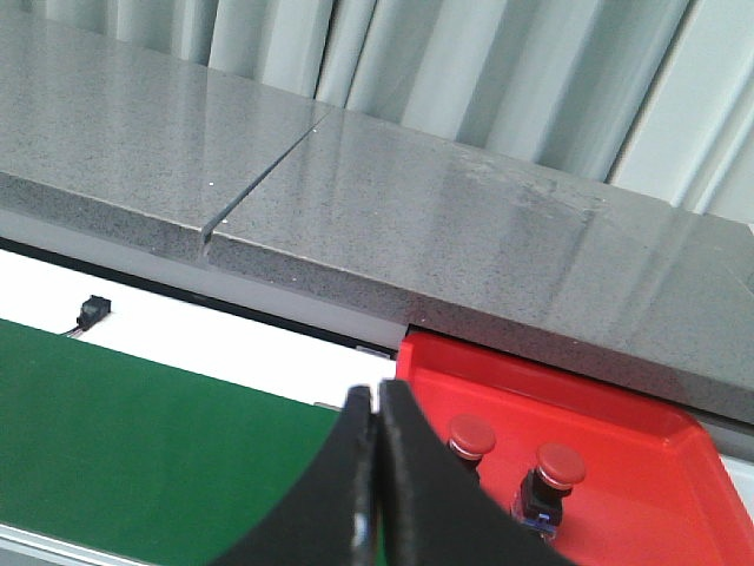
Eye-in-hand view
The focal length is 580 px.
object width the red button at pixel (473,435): 4 cm
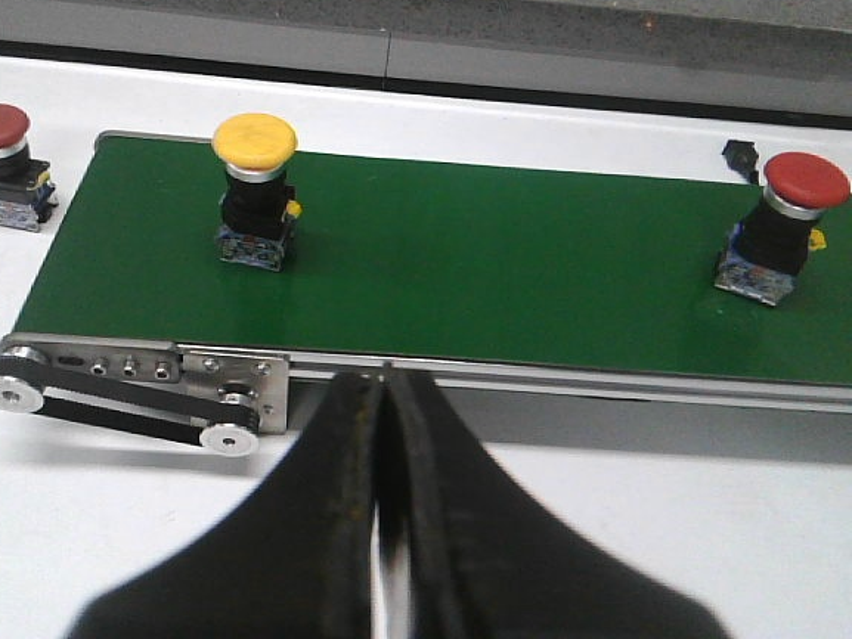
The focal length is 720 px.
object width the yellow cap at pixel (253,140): 4 cm
